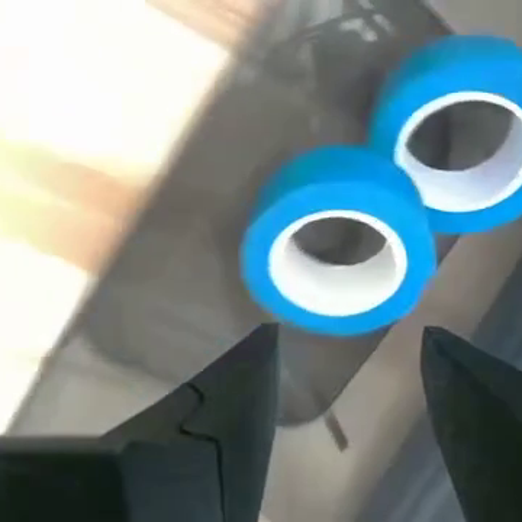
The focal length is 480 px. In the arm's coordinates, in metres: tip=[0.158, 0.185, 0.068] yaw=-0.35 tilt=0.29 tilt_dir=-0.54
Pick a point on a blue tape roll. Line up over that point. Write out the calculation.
Blue tape roll: at (338, 299)
Going straight down, the gripper lands at: (275, 227)
Offset right in the image ≈ 0.012 m
Offset up in the image ≈ -0.012 m
Image right, in the arm's axes = (cos(yaw), sin(yaw)) = (cos(-0.35), sin(-0.35)) = (0.939, -0.343)
Image up, in the arm's axes = (-sin(yaw), cos(yaw)) = (0.343, 0.939)
Move = offset right × image right + offset up × image up = 0.012 × (0.939, -0.343) + (-0.012) × (0.343, 0.939) = (0.007, -0.015) m
Goal = tip + move = (0.158, 0.185) + (0.007, -0.015) = (0.165, 0.170) m
Length of the move = √(0.007² + (-0.015)²) = 0.017 m
Lined up already (within 0.02 m)? 0.017 < 0.02, so yes
